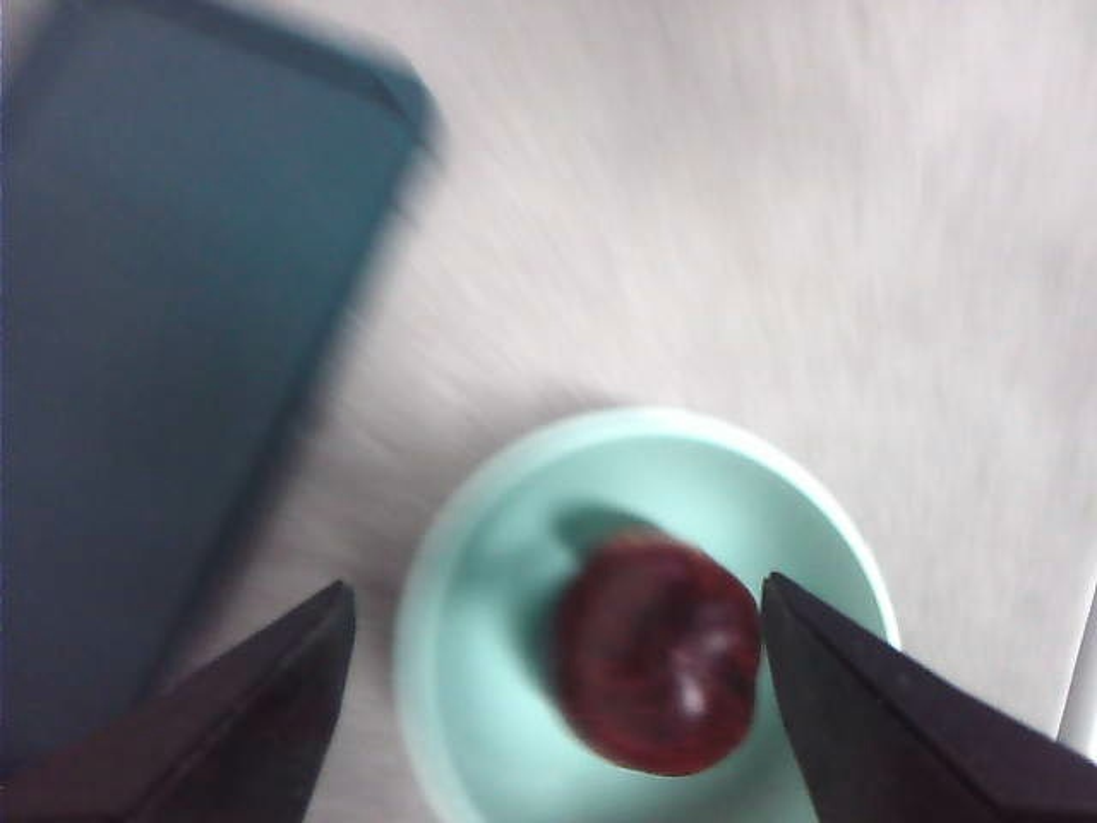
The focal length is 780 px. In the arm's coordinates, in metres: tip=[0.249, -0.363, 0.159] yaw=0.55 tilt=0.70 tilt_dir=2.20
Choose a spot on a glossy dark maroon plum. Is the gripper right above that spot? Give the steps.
Glossy dark maroon plum: pixel (657, 638)
Going straight down, the gripper lands at: (586, 630)
Gap right in the image ~ 0.017 m
Gap up in the image ~ -0.002 m
Image right, in the arm's axes = (cos(yaw), sin(yaw)) = (cos(0.55), sin(0.55)) = (0.853, 0.523)
Image up, in the arm's axes = (-sin(yaw), cos(yaw)) = (-0.523, 0.853)
Move = gap right * image right + gap up * image up = 0.017 * (0.853, 0.523) + (-0.002) * (-0.523, 0.853) = (0.016, 0.007) m
Target = tip + move = (0.249, -0.363) + (0.016, 0.007) = (0.265, -0.356) m
Distance to move = sqrt(0.016**2 + 0.007**2) = 0.017 m
Lined up (within 0.02 m)? 0.017 < 0.02, so yes
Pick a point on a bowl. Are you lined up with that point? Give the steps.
Bowl: pixel (527, 558)
Going straight down, the gripper lands at: (586, 630)
Gap right in the image ~ -0.019 m
Gap up in the image ~ 0.024 m
Image right, in the arm's axes = (cos(yaw), sin(yaw)) = (cos(0.55), sin(0.55)) = (0.853, 0.523)
Image up, in the arm's axes = (-sin(yaw), cos(yaw)) = (-0.523, 0.853)
Move = gap right * image right + gap up * image up = -0.019 * (0.853, 0.523) + 0.024 * (-0.523, 0.853) = (-0.029, 0.011) m
Target = tip + move = (0.249, -0.363) + (-0.029, 0.011) = (0.220, -0.352) m
Distance to move = sqrt((-0.029)**2 + 0.011**2) = 0.031 m
Lined up (within 0.02 m)? 0.031 >= 0.02, so no
